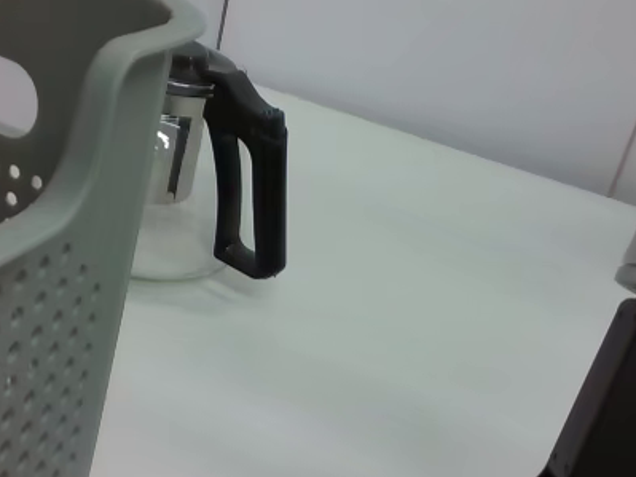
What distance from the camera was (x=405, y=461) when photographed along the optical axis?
43.5cm

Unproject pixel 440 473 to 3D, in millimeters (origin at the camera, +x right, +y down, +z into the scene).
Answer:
(55, 105, 434)

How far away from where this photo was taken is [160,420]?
1.378 ft

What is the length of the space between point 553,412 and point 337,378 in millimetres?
115

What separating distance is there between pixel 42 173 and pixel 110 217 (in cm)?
7.8

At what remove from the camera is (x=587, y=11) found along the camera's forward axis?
82.0 centimetres

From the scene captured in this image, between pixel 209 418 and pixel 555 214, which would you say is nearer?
pixel 209 418

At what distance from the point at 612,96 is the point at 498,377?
39.8cm

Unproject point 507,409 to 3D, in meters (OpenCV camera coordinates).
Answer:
(0.096, 0.087, 0.497)

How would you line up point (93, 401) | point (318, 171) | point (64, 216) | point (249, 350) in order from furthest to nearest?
point (318, 171) > point (249, 350) > point (93, 401) > point (64, 216)

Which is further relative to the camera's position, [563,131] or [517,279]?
[563,131]

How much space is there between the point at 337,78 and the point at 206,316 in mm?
439

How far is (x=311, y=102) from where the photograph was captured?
2.971 ft

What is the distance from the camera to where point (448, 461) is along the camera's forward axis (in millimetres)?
443

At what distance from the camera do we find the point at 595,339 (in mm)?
593

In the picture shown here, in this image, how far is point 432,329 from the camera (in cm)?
55.6

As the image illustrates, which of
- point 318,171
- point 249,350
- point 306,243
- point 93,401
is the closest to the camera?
point 93,401

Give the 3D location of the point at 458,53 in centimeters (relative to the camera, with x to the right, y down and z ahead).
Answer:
(12.1, -16.0, 86.0)

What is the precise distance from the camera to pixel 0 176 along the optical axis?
1.112 ft

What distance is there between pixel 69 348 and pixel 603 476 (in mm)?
145

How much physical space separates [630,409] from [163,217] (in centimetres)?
36.9

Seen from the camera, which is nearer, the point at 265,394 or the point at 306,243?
the point at 265,394

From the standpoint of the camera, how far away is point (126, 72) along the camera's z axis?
9.07 inches
